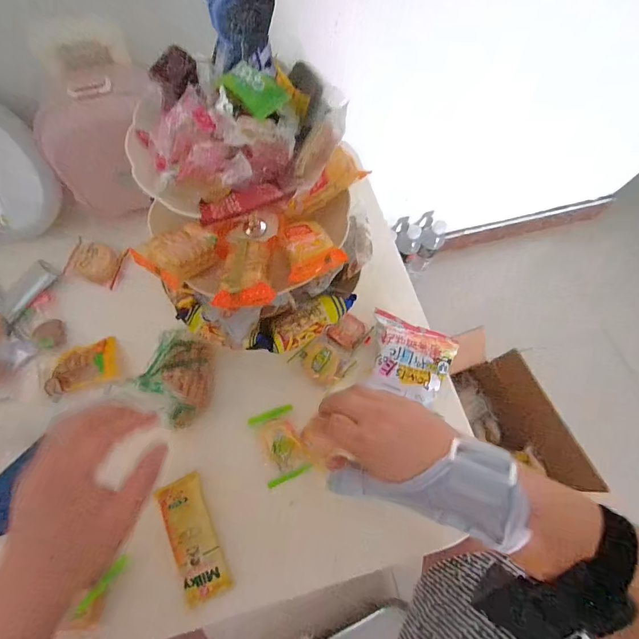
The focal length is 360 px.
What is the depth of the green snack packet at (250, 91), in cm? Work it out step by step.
Edges: (234, 68), (274, 114)
True size ≈ 4.1 cm
Size in pixels = √((274 − 234)² + (114 − 68)²) = 61 px
Distance from the camera = focal length × true size ÷ size in pixels = 360 × 4.1 ÷ 61 = 24.2 cm
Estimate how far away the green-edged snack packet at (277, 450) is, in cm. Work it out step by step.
Edges: (266, 410), (291, 479)
True size ≈ 8.2 cm
Size in pixels = √((291 − 266)² + (479 − 410)²) = 73 px
Distance from the camera = focal length × true size ÷ size in pixels = 360 × 8.2 ÷ 73 = 40.4 cm
